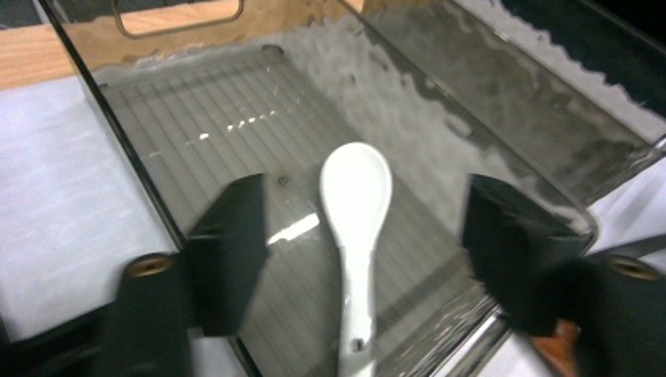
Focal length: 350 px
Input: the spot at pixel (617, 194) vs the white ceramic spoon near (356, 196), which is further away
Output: the spot at pixel (617, 194)
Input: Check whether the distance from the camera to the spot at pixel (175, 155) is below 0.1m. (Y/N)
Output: N
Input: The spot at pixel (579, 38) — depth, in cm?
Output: roughly 32.3cm
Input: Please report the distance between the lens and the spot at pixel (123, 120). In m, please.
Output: roughly 0.219m
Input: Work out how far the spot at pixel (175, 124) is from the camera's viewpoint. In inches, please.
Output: roughly 8.9in
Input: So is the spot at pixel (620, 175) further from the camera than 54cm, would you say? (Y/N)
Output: N
